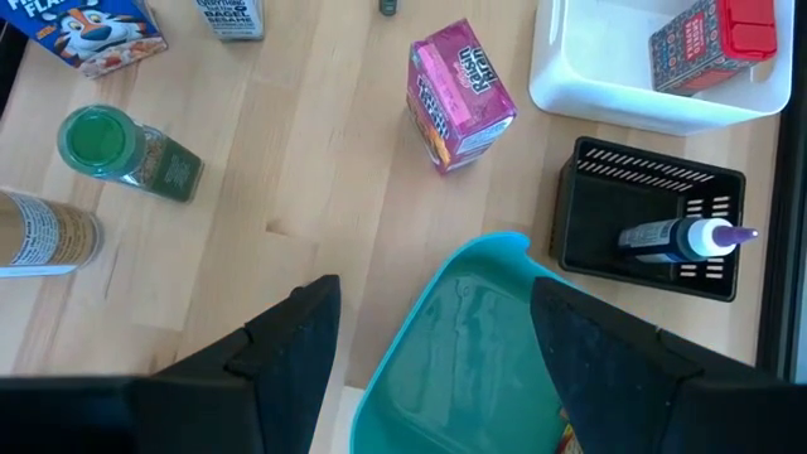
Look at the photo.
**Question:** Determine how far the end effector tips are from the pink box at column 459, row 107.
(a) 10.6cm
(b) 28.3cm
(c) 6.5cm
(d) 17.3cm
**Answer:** (d)

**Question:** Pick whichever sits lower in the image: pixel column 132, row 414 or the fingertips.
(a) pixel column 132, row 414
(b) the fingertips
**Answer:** (a)

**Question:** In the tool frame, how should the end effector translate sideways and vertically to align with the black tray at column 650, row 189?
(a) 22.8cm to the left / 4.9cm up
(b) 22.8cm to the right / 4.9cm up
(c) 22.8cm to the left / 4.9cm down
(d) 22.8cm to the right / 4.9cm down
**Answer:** (d)

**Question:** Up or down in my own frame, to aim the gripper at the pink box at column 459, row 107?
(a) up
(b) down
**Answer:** (a)

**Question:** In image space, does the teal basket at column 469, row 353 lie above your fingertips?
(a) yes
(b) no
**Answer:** (b)

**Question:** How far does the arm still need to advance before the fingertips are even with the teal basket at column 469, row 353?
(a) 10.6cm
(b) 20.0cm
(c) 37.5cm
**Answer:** (b)

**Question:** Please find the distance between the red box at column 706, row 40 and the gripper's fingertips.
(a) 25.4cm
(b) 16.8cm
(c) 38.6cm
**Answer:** (c)

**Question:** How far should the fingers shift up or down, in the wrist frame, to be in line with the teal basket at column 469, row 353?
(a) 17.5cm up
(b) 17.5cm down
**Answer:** (b)

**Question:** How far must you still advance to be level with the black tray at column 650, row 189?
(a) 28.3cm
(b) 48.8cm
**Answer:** (a)

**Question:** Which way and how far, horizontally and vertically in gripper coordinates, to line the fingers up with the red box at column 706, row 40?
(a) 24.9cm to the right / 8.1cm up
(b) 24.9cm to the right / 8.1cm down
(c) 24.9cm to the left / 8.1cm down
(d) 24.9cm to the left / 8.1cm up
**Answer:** (a)

